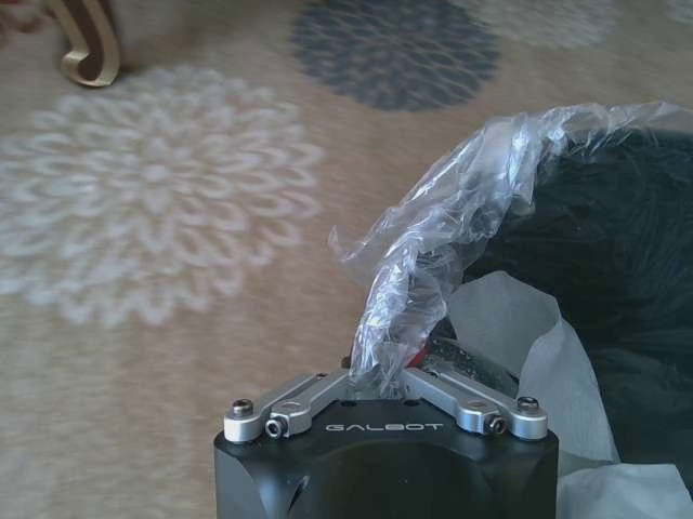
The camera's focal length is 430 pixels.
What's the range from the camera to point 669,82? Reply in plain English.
I'd say 0.745 m.
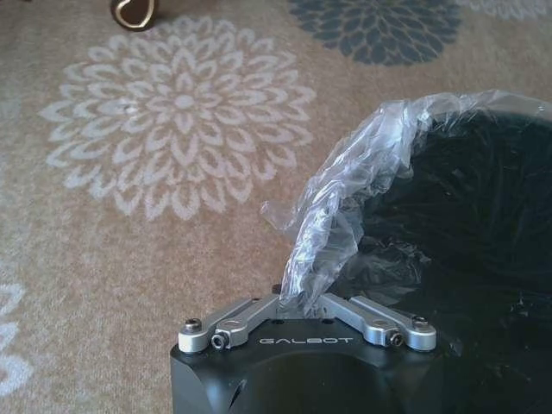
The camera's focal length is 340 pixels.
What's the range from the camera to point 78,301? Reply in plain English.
I'd say 0.430 m.
